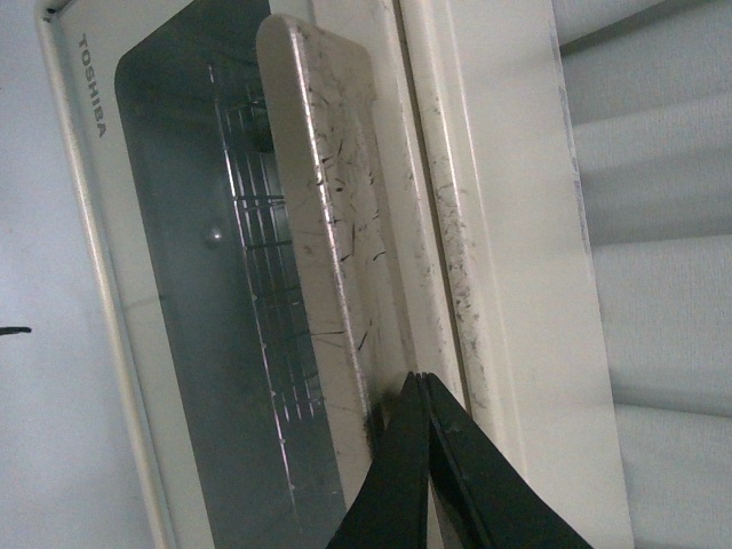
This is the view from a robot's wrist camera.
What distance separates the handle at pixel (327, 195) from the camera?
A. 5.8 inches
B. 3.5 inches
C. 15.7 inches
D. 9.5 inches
B

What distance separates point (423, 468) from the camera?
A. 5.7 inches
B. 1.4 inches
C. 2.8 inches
C

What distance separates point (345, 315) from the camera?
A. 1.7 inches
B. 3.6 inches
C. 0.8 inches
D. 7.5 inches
B

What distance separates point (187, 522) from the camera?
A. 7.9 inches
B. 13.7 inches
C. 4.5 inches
A

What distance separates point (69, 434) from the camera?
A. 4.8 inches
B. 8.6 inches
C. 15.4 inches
B

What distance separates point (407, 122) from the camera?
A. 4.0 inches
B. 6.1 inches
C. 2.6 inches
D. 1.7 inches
A

